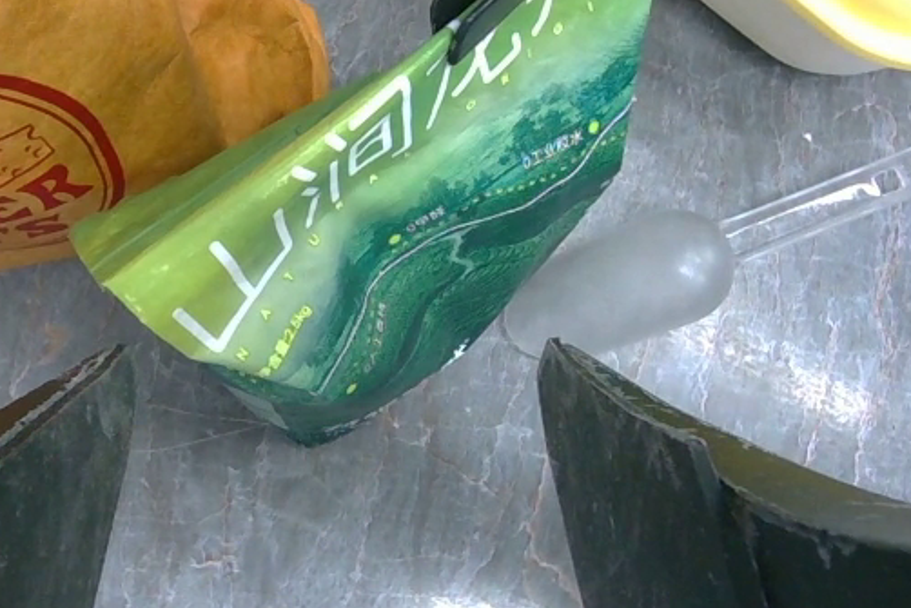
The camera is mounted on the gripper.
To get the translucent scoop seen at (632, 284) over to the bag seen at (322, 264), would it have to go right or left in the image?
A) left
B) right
A
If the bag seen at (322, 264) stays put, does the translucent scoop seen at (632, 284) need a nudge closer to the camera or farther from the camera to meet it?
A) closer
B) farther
A
